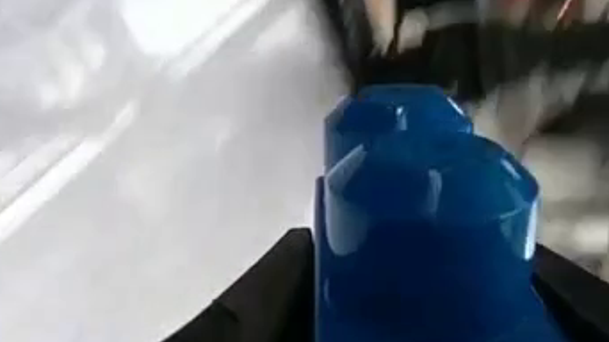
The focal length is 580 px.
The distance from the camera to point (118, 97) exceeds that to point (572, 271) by 24.2 cm.
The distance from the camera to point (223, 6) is 40.7 cm.
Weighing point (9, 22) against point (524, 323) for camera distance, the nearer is point (524, 323).
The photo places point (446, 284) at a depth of 6.4 cm.
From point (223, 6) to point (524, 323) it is 37.2 cm.
